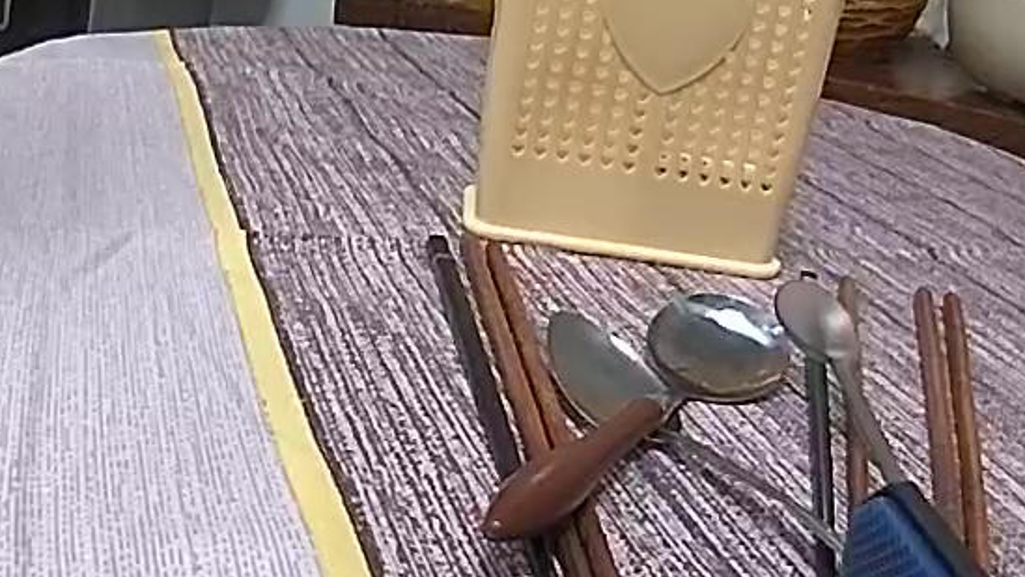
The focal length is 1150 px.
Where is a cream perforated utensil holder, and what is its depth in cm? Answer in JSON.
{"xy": [659, 45], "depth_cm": 41.8}
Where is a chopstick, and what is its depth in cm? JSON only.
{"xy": [452, 281], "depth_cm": 38.5}
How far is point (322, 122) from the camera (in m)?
0.58
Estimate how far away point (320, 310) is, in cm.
36.2
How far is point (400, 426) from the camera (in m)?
0.30
